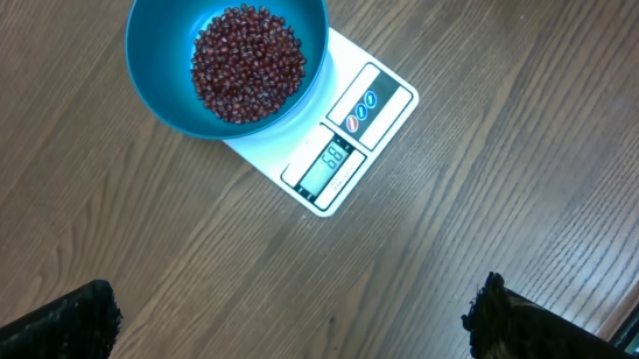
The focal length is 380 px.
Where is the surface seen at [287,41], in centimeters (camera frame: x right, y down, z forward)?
(-3.0, -12.8, 34.7)

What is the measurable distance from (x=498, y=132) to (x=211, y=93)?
0.27 m

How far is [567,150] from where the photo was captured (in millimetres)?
359

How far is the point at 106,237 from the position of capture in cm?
40.2

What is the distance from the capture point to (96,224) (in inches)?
15.91

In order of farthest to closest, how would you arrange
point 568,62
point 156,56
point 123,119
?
point 123,119 > point 568,62 > point 156,56

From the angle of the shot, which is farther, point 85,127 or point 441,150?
point 85,127

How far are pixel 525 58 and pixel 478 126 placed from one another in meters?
0.08

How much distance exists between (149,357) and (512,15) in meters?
0.50

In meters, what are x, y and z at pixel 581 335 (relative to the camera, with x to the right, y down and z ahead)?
(0.047, 0.028, 0.070)

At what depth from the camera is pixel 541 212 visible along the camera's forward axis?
0.36 meters

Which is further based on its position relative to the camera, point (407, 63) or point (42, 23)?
point (42, 23)

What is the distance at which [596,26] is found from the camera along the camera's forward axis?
361 millimetres

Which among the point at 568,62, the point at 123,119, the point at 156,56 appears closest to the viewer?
the point at 156,56

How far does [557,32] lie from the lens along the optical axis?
0.36m

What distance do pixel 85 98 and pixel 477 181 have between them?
16.83 inches

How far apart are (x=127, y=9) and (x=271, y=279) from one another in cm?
33.8

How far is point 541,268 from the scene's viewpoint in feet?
1.17

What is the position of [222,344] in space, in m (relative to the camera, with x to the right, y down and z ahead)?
(-0.099, 0.168, 0.385)

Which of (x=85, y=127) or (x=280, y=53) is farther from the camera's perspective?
(x=85, y=127)

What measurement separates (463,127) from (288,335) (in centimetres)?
26.6

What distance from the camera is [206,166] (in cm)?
39.4

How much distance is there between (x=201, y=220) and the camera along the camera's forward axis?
15.42 inches
